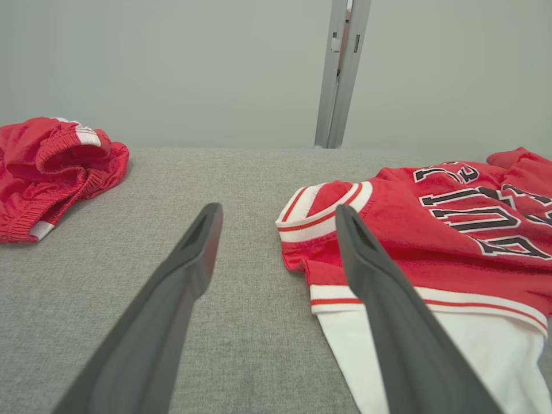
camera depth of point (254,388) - 6.2 inches
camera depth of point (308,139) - 28.2 inches
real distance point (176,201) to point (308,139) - 19.7 inches
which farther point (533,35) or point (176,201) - Point (533,35)
